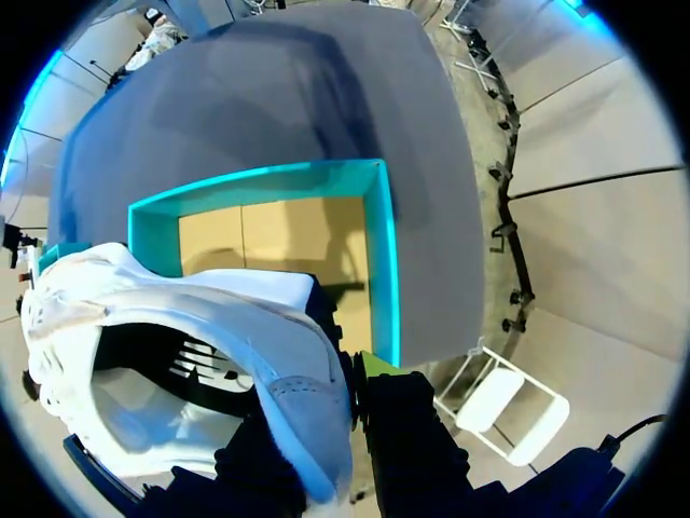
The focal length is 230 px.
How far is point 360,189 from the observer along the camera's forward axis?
0.333 metres

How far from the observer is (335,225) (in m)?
0.374

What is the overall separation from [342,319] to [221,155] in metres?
0.382

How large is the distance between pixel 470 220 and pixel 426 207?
0.328 feet

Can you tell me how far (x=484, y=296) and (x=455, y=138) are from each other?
331mm

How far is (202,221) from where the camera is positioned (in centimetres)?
36.1

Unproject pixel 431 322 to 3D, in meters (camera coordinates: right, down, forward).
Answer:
(0.168, 0.109, 0.400)

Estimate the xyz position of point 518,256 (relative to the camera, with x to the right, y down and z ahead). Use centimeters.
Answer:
(118.3, -5.5, 120.9)

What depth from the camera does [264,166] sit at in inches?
14.34

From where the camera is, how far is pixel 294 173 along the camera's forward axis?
0.245 metres

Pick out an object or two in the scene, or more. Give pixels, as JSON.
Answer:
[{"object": "shoebox", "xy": [378, 260]}, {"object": "shoe", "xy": [233, 307]}]

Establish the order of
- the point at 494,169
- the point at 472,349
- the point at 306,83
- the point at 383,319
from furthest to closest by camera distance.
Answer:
the point at 494,169 > the point at 472,349 > the point at 306,83 > the point at 383,319

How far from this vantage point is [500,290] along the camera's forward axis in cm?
123.4

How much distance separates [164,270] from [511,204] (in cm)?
154.5

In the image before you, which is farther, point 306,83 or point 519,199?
point 519,199

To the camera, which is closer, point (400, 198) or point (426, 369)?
point (400, 198)

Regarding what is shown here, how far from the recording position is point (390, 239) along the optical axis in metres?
0.242

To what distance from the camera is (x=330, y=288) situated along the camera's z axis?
380 mm
